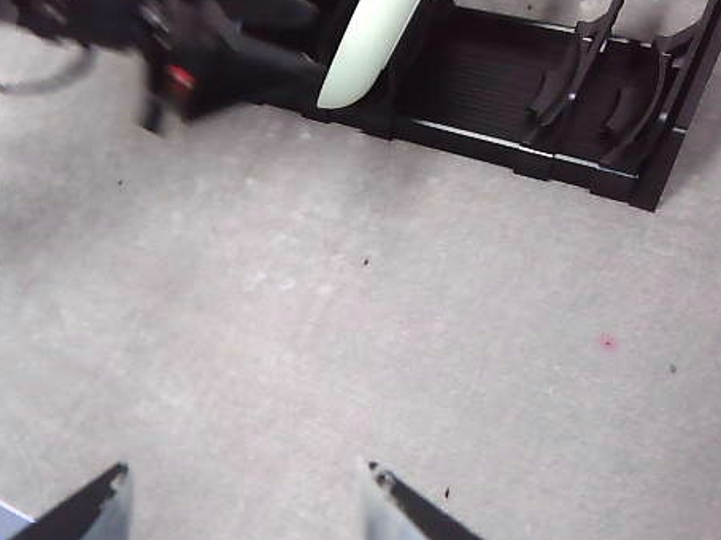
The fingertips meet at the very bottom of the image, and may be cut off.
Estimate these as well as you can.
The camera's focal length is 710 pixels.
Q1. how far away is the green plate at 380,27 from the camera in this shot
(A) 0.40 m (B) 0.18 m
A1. (A)

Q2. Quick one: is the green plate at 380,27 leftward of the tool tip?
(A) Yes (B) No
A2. (B)

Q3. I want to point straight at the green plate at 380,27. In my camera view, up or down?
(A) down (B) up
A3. (B)

